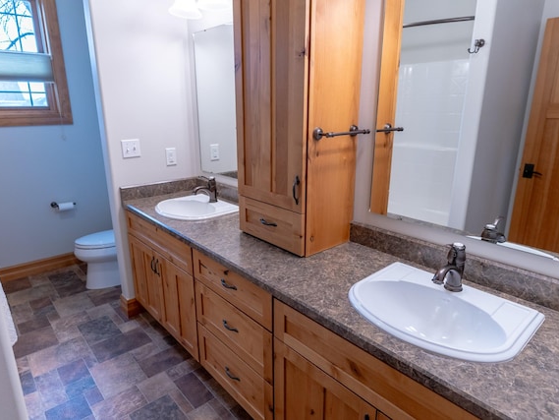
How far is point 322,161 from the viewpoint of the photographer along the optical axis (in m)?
1.40

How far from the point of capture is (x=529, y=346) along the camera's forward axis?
0.92 metres

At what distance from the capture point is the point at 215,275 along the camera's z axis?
157 cm

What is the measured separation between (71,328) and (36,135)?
1.64 m

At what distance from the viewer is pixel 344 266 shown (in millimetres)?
1373

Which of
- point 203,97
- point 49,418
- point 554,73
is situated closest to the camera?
point 554,73

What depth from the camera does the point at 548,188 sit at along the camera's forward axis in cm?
112

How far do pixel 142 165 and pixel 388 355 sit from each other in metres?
2.03

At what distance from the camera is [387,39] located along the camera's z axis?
54.6 inches

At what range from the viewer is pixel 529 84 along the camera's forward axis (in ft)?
3.61

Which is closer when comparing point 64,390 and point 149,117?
point 64,390

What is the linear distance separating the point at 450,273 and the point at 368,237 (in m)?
0.43

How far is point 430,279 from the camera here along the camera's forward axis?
1239 mm

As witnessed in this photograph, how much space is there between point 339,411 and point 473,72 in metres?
1.20

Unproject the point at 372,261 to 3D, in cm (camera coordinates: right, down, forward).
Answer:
(38, 21, 142)

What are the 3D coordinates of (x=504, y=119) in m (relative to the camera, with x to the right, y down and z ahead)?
(0.74, -0.30, 1.16)

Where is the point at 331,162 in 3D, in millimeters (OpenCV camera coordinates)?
(213, -193, 1440)

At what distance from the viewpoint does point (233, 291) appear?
4.84ft

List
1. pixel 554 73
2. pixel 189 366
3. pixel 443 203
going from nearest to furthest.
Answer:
pixel 554 73 < pixel 443 203 < pixel 189 366

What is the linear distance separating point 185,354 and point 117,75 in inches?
69.4

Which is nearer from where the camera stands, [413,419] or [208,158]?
[413,419]

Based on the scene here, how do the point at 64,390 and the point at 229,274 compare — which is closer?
the point at 229,274

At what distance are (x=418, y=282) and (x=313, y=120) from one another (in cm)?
69
